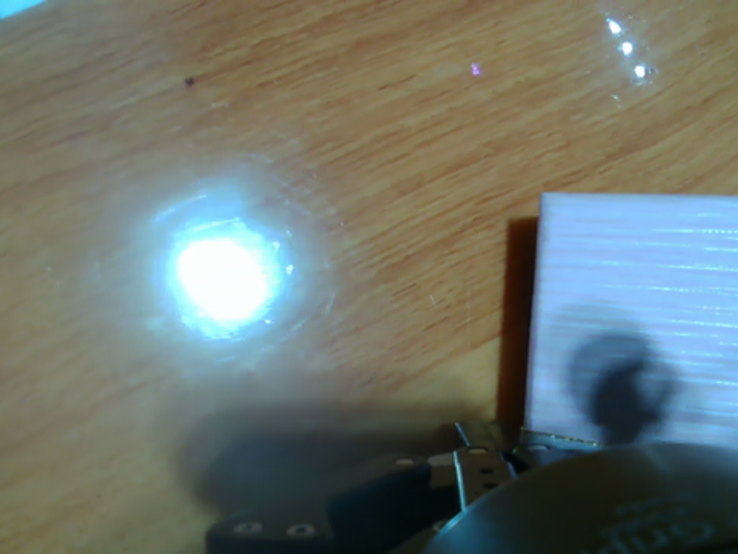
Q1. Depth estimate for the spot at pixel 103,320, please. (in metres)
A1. 0.212 meters

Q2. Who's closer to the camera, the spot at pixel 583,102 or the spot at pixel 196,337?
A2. The spot at pixel 196,337

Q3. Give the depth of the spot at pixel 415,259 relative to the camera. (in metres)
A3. 0.234 meters

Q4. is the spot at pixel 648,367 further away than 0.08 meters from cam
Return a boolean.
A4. True

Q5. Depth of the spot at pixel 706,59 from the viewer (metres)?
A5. 0.263 meters

